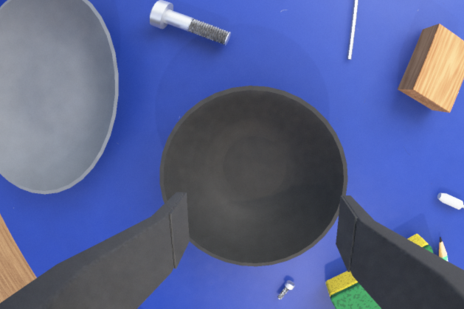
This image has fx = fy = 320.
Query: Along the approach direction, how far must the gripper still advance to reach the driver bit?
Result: ~0.132 metres
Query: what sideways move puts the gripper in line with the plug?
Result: right by 0.181 metres
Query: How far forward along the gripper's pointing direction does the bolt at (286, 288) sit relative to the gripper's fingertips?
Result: ~0.127 metres
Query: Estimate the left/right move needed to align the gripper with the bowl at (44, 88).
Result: left by 0.212 metres
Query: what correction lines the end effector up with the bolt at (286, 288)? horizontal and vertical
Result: right by 0.021 metres and down by 0.130 metres
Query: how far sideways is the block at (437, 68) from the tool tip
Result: right by 0.140 metres
